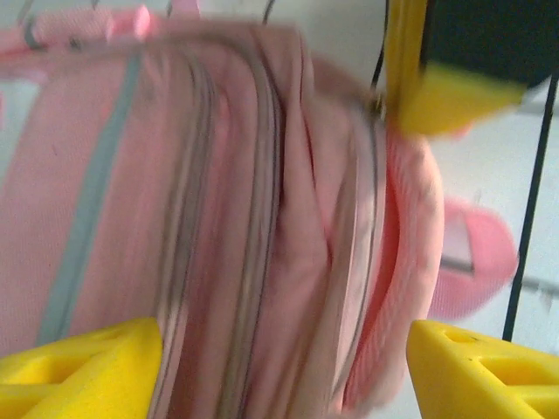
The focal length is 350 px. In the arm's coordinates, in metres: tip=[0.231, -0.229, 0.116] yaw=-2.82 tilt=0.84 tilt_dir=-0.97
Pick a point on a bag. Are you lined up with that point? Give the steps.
Bag: at (204, 181)
Going straight down, the gripper lands at: (312, 335)
Offset right in the picture ~ -0.049 m
Offset up in the picture ~ 0.068 m
Picture right, in the arm's axes = (cos(yaw), sin(yaw)) = (cos(-2.82), sin(-2.82)) = (-0.949, -0.316)
Picture up, in the arm's axes = (-sin(yaw), cos(yaw)) = (0.316, -0.949)
Move = offset right * picture right + offset up * picture up = -0.049 * (-0.949, -0.316) + 0.068 * (0.316, -0.949) = (0.068, -0.049) m
New position = tip + move = (0.231, -0.229) + (0.068, -0.049) = (0.299, -0.278) m
Length of the move = sqrt(0.068**2 + (-0.049)**2) = 0.084 m
Lined up (within 0.02 m)? 0.084 >= 0.02, so no
